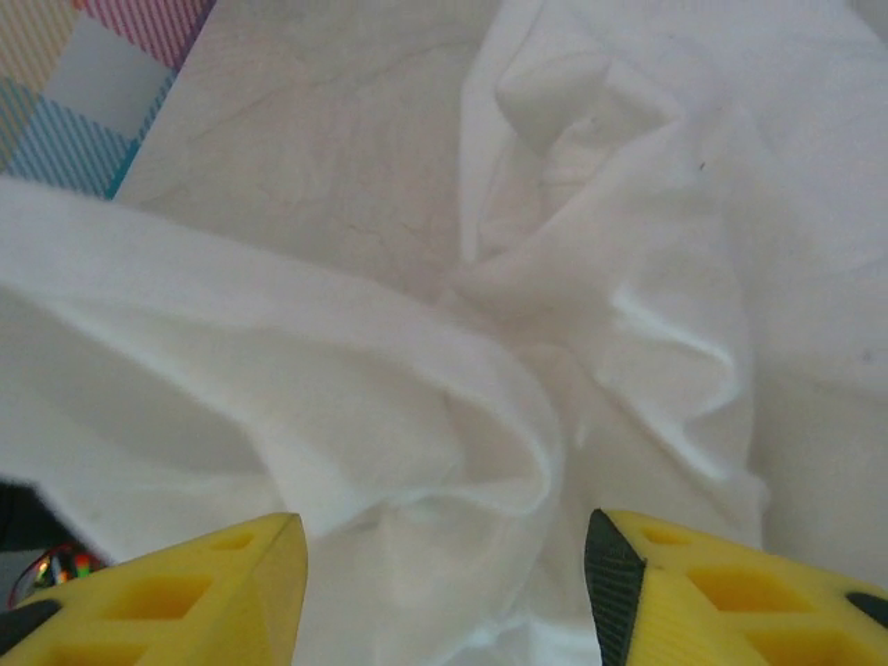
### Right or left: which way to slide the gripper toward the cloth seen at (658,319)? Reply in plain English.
The cloth seen at (658,319) is positioned to the gripper's right.

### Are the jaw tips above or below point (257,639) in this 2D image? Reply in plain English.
The jaw tips appear above point (257,639) in the 2D image.

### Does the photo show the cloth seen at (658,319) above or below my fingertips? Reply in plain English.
In the photo, the cloth seen at (658,319) is above the fingertips.

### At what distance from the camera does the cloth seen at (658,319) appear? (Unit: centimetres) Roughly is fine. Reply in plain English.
The cloth seen at (658,319) has a depth from the camera of 14 cm.

